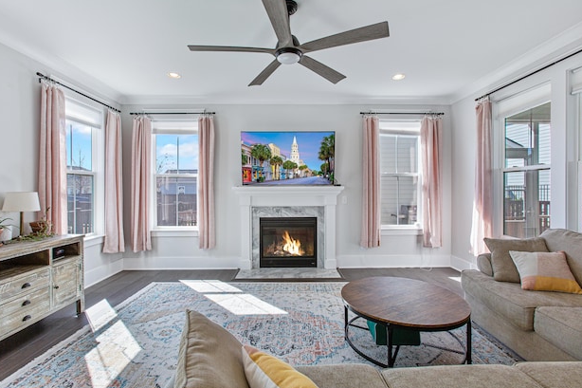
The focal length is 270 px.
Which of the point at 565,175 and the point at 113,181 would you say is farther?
the point at 113,181

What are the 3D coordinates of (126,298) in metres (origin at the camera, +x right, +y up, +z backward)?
(-1.94, -1.23, -3.19)

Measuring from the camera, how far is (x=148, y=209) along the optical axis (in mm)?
4248

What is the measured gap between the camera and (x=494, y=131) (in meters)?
3.59

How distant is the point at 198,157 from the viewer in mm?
4263

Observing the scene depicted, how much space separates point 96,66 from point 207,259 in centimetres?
299

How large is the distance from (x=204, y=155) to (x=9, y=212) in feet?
7.38

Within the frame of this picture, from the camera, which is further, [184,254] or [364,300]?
[184,254]

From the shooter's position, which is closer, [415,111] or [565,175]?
[565,175]

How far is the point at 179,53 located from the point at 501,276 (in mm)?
3841

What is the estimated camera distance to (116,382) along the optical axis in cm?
180

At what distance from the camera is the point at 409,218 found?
457cm

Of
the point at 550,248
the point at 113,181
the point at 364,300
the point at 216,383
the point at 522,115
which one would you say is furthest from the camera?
the point at 113,181

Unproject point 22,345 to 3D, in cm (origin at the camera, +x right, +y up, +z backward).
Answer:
(-220, -124, -221)

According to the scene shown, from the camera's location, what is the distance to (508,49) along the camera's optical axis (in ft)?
9.59

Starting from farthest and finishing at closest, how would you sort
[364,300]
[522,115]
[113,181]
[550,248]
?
[113,181]
[522,115]
[550,248]
[364,300]

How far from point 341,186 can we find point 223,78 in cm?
231

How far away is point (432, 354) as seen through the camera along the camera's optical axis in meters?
2.06

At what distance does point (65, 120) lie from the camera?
334 centimetres

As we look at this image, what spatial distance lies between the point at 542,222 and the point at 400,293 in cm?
224

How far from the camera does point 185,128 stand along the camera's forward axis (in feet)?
14.6

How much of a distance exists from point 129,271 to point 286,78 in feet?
12.3

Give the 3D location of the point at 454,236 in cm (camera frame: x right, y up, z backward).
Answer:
(267, -70, -442)
